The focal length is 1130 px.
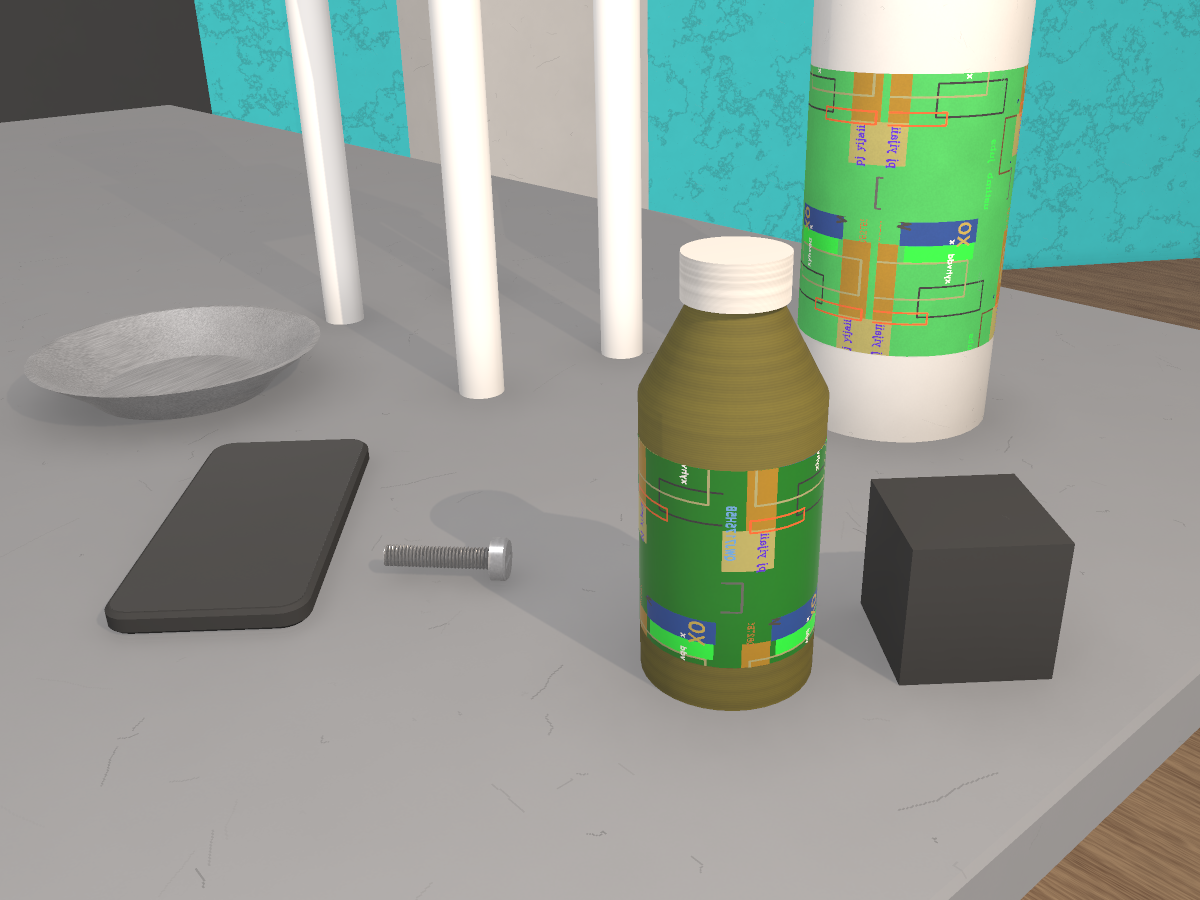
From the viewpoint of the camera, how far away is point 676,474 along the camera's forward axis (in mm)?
303

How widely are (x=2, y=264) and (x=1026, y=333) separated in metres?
0.704

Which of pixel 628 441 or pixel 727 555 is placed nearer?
pixel 727 555

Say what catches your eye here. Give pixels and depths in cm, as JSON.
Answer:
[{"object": "bolt", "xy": [455, 557], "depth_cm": 39.5}, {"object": "cube", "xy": [964, 579], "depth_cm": 32.2}]

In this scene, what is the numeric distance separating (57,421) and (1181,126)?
347.2cm

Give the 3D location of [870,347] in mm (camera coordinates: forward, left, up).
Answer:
(484, -116, 44)

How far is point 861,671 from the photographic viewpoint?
1.128ft

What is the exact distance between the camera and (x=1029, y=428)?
0.508 meters

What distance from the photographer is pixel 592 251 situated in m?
0.817

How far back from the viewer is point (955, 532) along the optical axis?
0.327 meters

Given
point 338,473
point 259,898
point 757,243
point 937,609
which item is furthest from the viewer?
point 338,473

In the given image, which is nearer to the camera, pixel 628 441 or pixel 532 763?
pixel 532 763

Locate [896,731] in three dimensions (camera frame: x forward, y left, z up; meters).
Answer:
(0.318, -0.083, -0.079)

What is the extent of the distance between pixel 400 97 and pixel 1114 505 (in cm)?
278.1

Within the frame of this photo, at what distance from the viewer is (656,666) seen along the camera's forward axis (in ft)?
1.101

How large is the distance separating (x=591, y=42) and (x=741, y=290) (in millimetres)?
1351

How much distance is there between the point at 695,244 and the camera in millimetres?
305

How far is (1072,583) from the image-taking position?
387 mm
